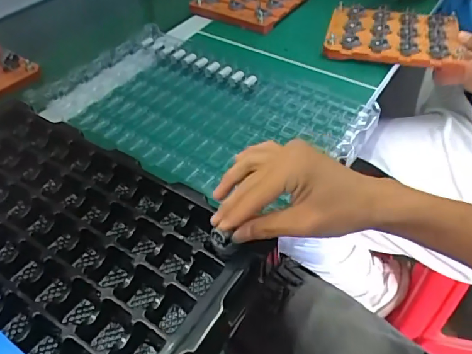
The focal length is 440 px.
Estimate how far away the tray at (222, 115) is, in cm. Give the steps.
Endpoints: (26, 94), (377, 117)
True size ~ 43.4 cm
Size in pixels = sqrt((377 - 26)**2 + (117 - 94)**2) = 352 px
Depth = focal length * true size / size in pixels = 440 * 43.4 / 352 = 54.2 cm
